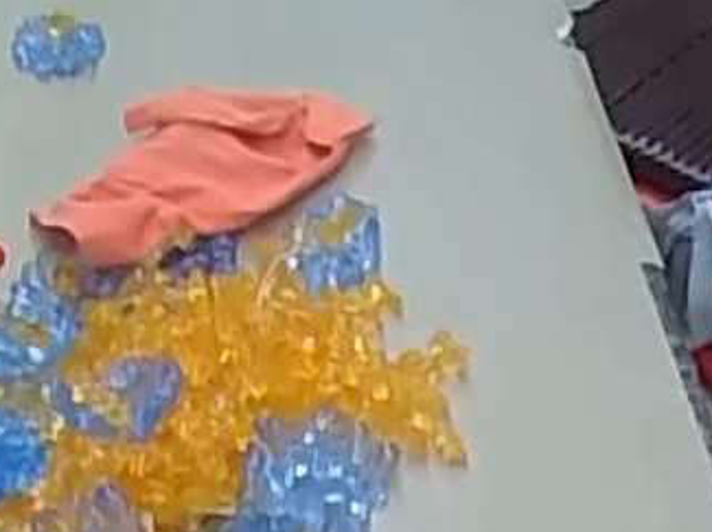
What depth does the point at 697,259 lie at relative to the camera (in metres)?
0.767

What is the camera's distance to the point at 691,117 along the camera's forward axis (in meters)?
0.800

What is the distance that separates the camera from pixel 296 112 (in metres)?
0.470

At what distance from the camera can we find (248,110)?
18.66 inches

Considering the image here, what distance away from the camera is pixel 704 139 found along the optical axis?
0.789 m

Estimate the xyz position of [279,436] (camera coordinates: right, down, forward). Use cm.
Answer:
(-2.0, 4.4, 37.0)

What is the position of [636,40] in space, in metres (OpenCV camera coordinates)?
(0.170, -0.137, 0.886)

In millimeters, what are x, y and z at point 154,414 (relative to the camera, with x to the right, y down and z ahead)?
(-51, 38, 365)

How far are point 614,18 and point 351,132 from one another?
482mm

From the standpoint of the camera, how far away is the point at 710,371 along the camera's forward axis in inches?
31.21

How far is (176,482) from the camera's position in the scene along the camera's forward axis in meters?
0.364

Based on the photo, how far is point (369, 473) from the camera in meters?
0.369

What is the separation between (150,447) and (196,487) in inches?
0.63

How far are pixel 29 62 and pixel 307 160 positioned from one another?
0.129 meters

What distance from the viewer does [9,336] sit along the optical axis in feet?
1.323
